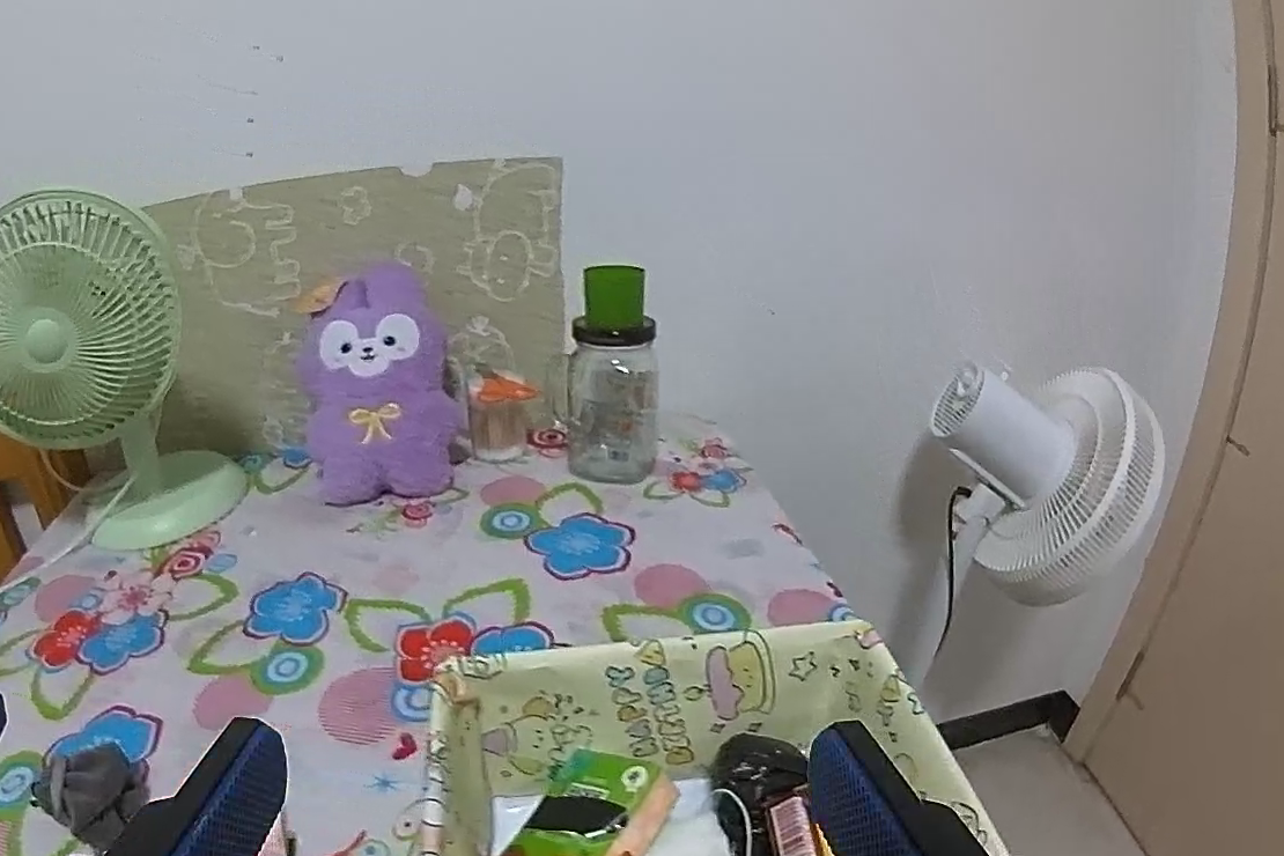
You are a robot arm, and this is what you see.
### Okay, the green desk fan at (59, 317) versus the purple plush: which one's closer to the camera?
(a) the purple plush
(b) the green desk fan
(b)

### Could you tell me the width of the purple plush?
(a) 2.1 in
(b) 1.4 in
(c) 3.3 in
(d) 5.0 in
(d)

### Tell me the distance from the viewpoint to the white fan at (1068, 464).
(a) 106.6 in
(b) 24.4 in
(c) 51.0 in
(d) 11.7 in
(b)

